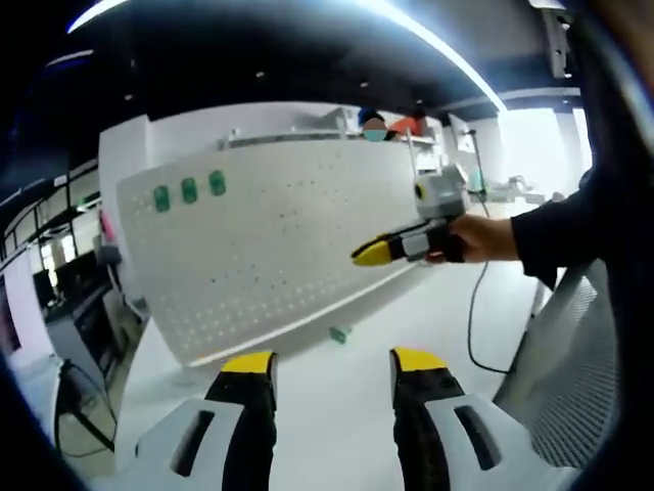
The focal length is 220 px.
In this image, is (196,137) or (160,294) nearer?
(160,294)

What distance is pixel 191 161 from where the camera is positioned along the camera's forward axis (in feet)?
0.95

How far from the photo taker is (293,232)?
1.351ft

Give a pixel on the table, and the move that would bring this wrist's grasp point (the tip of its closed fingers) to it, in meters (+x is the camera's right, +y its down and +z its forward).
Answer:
[327, 389], offset (-0.001, 0.148, 0.140)

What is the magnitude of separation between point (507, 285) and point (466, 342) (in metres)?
0.23

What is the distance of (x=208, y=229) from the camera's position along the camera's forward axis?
0.33 m

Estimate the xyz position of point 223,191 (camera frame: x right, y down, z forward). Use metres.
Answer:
(-0.181, -0.098, 0.329)

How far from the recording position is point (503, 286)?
0.39m

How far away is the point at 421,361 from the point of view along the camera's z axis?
0.09 meters

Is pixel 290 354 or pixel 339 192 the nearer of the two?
pixel 290 354

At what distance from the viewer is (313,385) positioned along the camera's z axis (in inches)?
10.89

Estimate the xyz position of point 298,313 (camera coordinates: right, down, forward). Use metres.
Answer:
(-0.066, 0.134, 0.442)

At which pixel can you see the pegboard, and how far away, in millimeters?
[277,246], 398 millimeters

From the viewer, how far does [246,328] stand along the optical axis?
0.38m

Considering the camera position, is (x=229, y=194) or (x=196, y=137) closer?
(x=229, y=194)

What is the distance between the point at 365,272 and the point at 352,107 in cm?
358.8

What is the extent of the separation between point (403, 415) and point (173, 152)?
2979 millimetres

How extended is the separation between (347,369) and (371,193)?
387 millimetres

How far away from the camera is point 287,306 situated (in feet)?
1.39

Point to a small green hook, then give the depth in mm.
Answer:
(338,335), 370 mm
